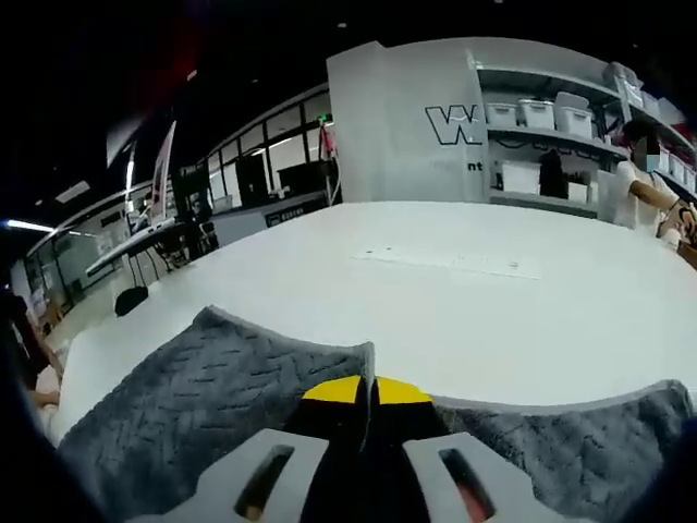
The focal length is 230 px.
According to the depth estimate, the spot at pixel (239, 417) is 10.6 cm from the camera.
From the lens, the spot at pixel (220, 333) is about 18.3 cm away.
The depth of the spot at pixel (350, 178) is 258.1 cm.
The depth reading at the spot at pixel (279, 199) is 215.9 cm.
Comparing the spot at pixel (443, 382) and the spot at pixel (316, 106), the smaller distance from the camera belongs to the spot at pixel (443, 382).
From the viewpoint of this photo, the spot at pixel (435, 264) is 30.2 cm away.
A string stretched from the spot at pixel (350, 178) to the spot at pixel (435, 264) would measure 254.4 cm.
